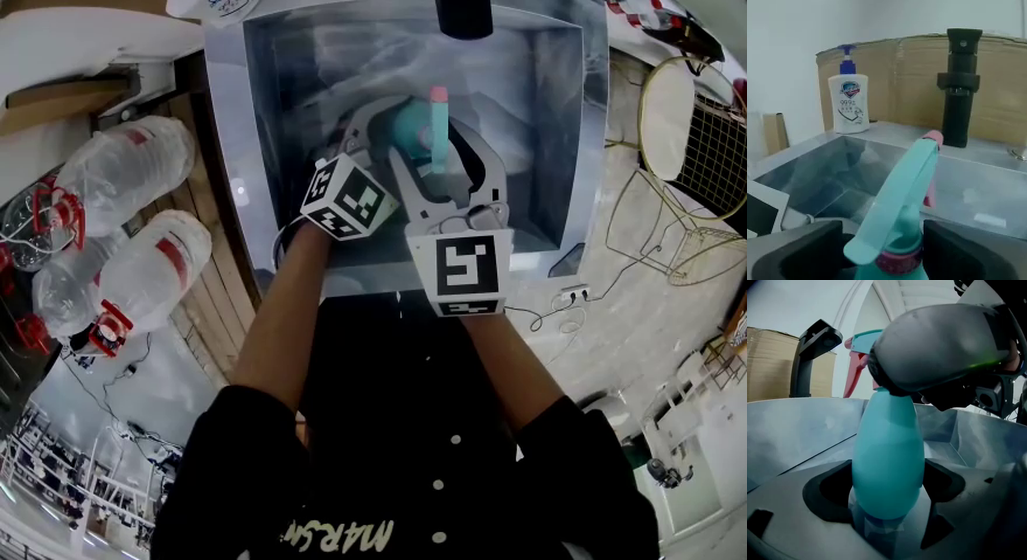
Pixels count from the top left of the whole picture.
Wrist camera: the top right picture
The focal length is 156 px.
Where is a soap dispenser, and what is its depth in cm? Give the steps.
Location: (848, 98)
Edges: (847, 44), (849, 132)
Size in the image = √((849 − 847)² + (132 − 44)²) = 88 px
Actual size ≈ 17.3 cm
Depth = focal length × actual size ÷ size in the image = 156 × 17.3 ÷ 88 = 30.7 cm
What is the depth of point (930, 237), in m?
0.077
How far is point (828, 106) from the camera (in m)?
0.518
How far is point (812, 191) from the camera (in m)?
0.267
